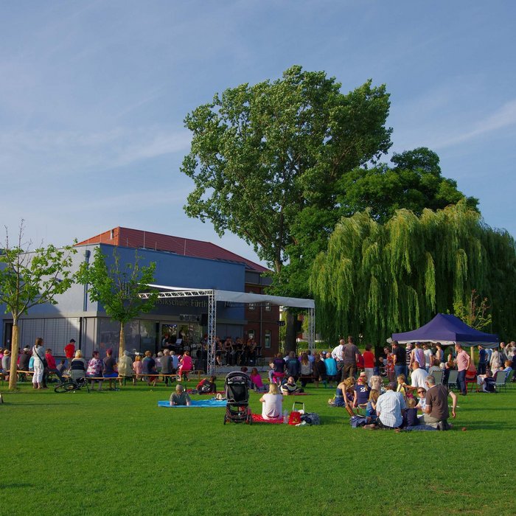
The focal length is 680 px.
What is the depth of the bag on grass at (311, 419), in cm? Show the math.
Edge pixels: (300, 418), (320, 418)
Actual size: about 38.1 cm
Size in pixels = 320 - 300 = 20 px
Depth = focal length * actual size / size in pixels = 680 * 38.1 / 20 = 1295.4 cm
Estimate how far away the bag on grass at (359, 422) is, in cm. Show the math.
Edge pixels: (349, 421), (367, 421)
Actual size: about 34.2 cm
Size in pixels = 367 - 349 = 18 px
Depth = focal length * actual size / size in pixels = 680 * 34.2 / 18 = 1292.0 cm
